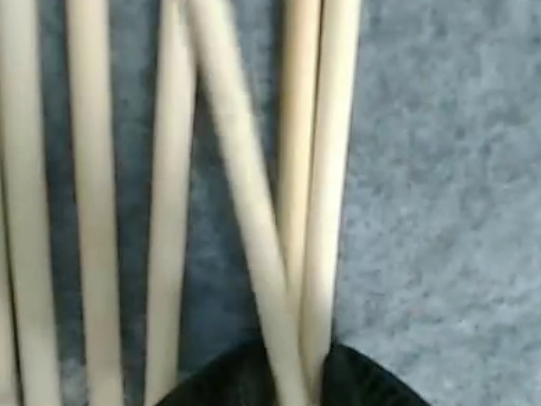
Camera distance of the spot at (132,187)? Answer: 12.8 centimeters
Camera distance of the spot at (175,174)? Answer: 12.3 centimeters
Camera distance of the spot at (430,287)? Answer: 13.3 centimeters
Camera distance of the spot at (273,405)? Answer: 12.5 centimeters
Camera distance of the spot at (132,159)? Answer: 12.7 centimeters
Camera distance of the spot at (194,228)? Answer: 13.0 centimeters
